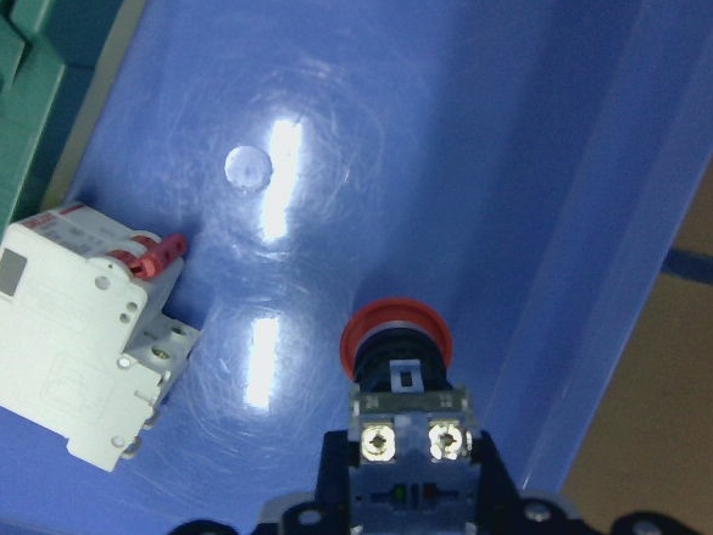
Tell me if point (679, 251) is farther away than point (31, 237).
yes
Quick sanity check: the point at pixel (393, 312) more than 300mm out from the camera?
no
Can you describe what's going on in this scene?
A blue plastic bin holds a white circuit breaker with a red switch lever and a round red part with a black body and metal screw terminals. Dark gripper parts reach in from the bottom edge, close to the red part. Part of a green container shows at the upper left, and a brown surface is visible on the right.
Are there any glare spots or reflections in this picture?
Yes, bright white reflections.
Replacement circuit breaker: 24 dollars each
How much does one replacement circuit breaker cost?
One replacement circuit breaker costs 24 dollars.
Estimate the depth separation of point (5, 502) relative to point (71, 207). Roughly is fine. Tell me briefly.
47mm more distance.
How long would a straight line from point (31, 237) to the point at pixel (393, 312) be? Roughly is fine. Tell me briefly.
Just about 114mm.
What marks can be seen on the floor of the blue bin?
It is covered in fine, light scratches, many of them curved.
